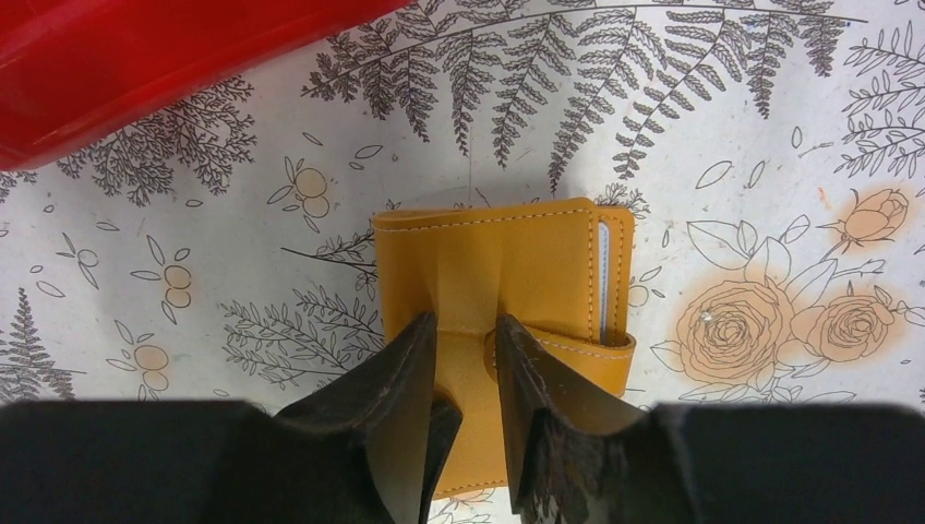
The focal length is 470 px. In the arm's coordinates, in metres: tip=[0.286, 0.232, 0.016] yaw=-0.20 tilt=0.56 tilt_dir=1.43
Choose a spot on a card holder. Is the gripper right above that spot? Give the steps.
Card holder: at (528, 261)
Where the gripper would land: (464, 322)
Error right in the picture: about 0.020 m
Error up in the picture: about 0.019 m
Picture right, in the arm's axes = (cos(yaw), sin(yaw)) = (cos(-0.20), sin(-0.20)) = (0.980, -0.199)
Picture up, in the arm's axes = (-sin(yaw), cos(yaw)) = (0.199, 0.980)
Move = error right * picture right + error up * picture up = 0.020 * (0.980, -0.199) + 0.019 * (0.199, 0.980) = (0.023, 0.015) m
Goal = tip + move = (0.286, 0.232) + (0.023, 0.015) = (0.309, 0.247) m
Distance to move = sqrt(0.023^2 + 0.015^2) = 0.027 m
Lined up (within 0.02 m)? 0.027 >= 0.02, so no
